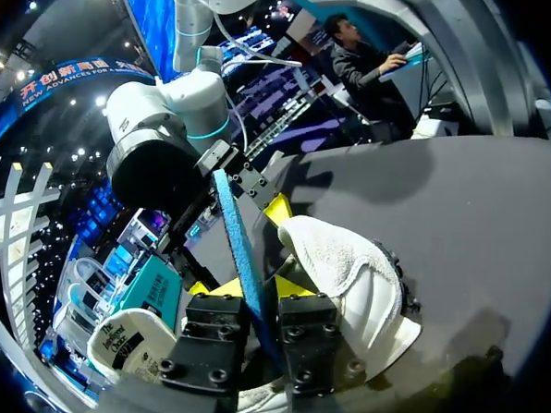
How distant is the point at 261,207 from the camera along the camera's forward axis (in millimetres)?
152

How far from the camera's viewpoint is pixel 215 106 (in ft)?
0.92

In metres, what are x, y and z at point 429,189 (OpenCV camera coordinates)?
(0.178, -0.019, 0.174)

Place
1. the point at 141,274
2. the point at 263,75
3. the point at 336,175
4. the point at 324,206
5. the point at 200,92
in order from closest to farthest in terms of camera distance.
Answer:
the point at 200,92, the point at 324,206, the point at 336,175, the point at 141,274, the point at 263,75

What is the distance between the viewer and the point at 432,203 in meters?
0.16

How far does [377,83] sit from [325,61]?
4450mm

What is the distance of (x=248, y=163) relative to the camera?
0.16 meters

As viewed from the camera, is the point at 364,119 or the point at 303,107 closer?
the point at 364,119

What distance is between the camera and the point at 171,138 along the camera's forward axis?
15.2 cm

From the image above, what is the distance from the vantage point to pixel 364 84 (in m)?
0.92

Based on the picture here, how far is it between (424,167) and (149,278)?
0.65 m

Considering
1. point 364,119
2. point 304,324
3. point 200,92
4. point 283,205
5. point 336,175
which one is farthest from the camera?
point 364,119

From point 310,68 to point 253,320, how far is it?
542.5 cm

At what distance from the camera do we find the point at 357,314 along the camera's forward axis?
7.7cm

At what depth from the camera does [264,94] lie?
2.30 metres

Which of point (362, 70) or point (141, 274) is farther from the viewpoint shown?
point (362, 70)

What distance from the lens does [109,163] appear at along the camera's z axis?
0.11m

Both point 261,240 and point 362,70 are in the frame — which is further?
point 362,70

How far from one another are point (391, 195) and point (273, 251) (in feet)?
0.70

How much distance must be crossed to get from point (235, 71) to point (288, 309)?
9.292 feet

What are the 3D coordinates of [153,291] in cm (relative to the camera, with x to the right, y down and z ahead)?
(-32.5, 23.0, 41.7)

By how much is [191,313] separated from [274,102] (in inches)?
105.56

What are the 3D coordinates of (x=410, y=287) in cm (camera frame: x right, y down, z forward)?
(11.5, 6.9, 12.6)
